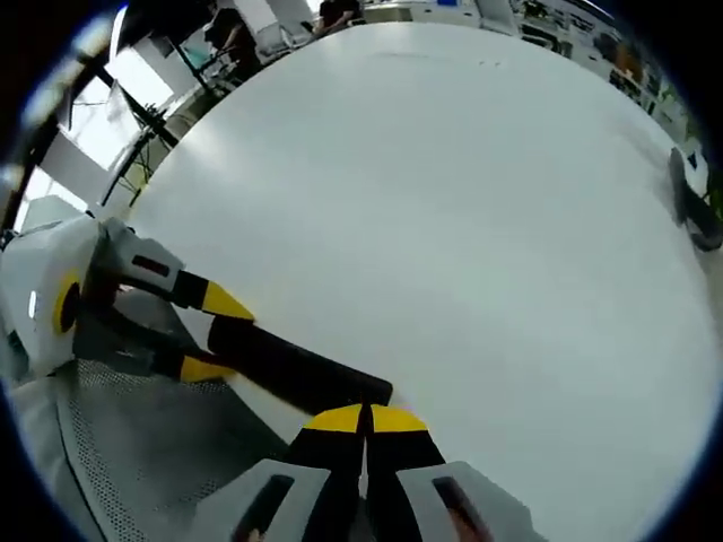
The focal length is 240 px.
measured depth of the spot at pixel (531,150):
16.1 centimeters
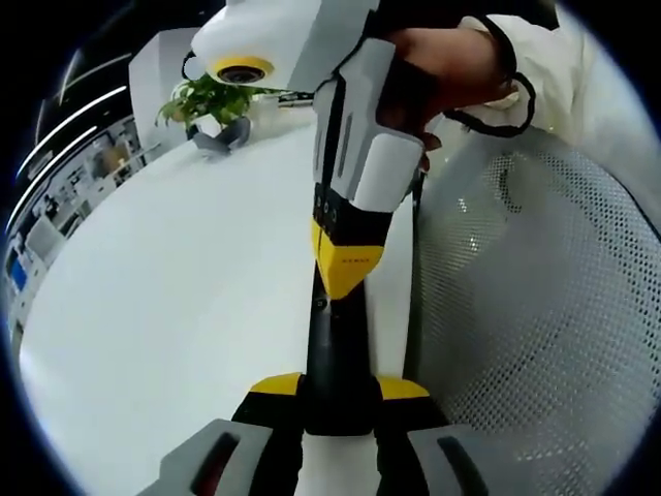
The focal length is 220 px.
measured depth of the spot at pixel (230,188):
30.4 centimeters
